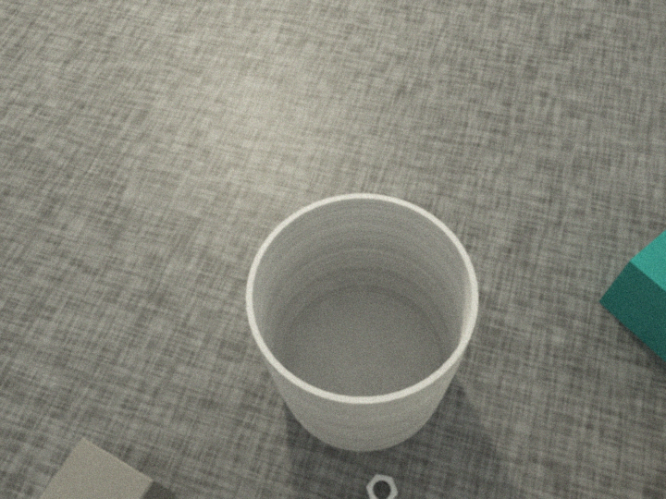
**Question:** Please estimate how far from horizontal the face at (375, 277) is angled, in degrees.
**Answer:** 87 deg.

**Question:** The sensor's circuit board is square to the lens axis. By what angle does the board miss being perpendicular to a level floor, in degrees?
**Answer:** 61 deg.

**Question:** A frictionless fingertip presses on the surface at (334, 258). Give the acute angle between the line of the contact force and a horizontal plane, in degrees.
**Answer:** 2 deg.

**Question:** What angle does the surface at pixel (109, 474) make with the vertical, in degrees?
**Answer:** 90 deg.

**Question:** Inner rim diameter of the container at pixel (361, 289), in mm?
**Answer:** 86 millimetres.

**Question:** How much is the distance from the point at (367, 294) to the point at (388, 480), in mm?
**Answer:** 97 millimetres.

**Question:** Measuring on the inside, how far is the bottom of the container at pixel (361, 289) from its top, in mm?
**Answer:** 89 millimetres.

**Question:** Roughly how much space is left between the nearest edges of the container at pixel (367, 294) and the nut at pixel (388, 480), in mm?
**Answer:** 12 millimetres.

